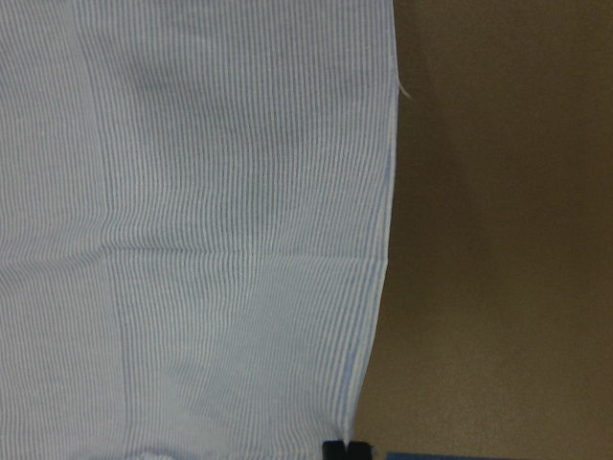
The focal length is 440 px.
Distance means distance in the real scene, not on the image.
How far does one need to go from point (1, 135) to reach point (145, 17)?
10.2 centimetres

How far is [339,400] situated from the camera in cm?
16.9

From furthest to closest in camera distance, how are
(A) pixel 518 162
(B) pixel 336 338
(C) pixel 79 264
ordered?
(C) pixel 79 264 → (A) pixel 518 162 → (B) pixel 336 338

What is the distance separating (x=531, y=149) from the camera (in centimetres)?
20.7

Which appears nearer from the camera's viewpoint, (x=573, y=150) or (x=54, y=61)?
(x=573, y=150)

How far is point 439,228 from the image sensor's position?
0.712ft

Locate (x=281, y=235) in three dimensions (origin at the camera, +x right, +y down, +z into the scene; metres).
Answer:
(-0.013, 0.003, 0.224)

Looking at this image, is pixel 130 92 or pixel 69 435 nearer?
pixel 130 92

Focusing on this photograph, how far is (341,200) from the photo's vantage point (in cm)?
21.8

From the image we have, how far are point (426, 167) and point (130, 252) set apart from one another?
6.15 inches

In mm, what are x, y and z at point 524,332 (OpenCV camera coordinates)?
(107, 51, 218)

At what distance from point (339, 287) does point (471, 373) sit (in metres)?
0.084

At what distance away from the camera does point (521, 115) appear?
206 millimetres

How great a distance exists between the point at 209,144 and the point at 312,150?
2.06 inches

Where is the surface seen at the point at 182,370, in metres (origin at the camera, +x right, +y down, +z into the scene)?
(-0.066, 0.075, 0.234)

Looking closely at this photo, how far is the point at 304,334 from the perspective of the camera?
0.646 ft

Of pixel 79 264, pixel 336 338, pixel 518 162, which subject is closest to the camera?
pixel 336 338

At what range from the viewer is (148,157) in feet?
0.747

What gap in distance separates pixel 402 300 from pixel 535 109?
11.0cm

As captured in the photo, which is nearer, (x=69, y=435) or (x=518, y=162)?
(x=518, y=162)

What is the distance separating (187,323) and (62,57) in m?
0.151

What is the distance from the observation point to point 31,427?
0.251 metres

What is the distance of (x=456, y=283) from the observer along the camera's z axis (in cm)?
21.9
